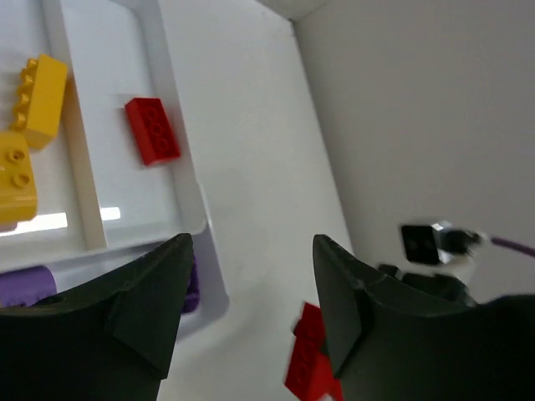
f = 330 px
> Would you be wrong to say the white tray at x=156, y=209 is in neither the centre nor the right of the picture?
No
> If the photo were cut vertically halfway between the red lego at x=145, y=113 and the clamped red brick at x=311, y=380, would the red lego at x=145, y=113 be on the right or left piece?
Left
> A robot reported the red lego at x=145, y=113 as the more distant object compared with the clamped red brick at x=311, y=380. Was that report accurate?
Yes
> Which way in the image would the clamped red brick at x=311, y=380 need to slide to cover the red lego at x=145, y=113, right or left?
Left
> Suppose the white tray at x=156, y=209 gets bumped leftward in the photo. Does that move it toward the centre?
No
> With equal real widths, which would appear wider in the image: the clamped red brick at x=311, y=380 or the red lego at x=145, y=113?
The clamped red brick
